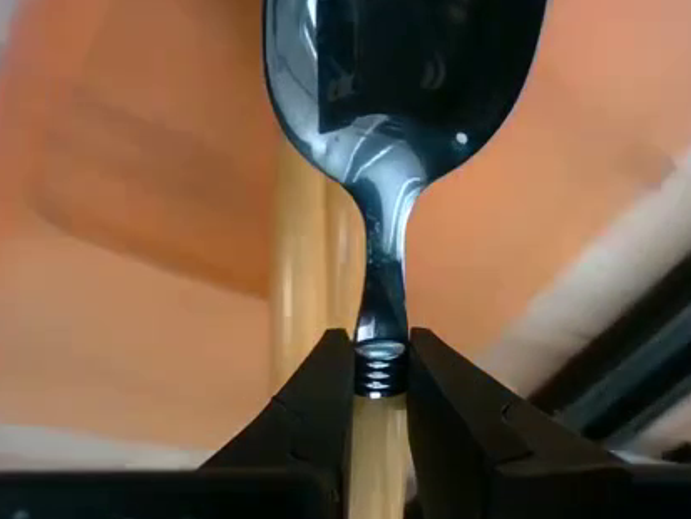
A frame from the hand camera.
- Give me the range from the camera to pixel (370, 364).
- 9.9 centimetres.
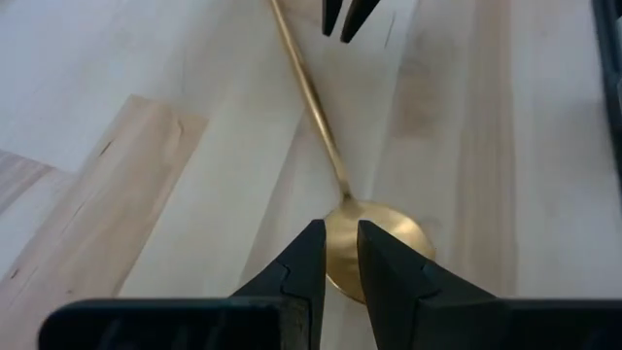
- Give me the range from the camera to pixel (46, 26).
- 17.2 centimetres.
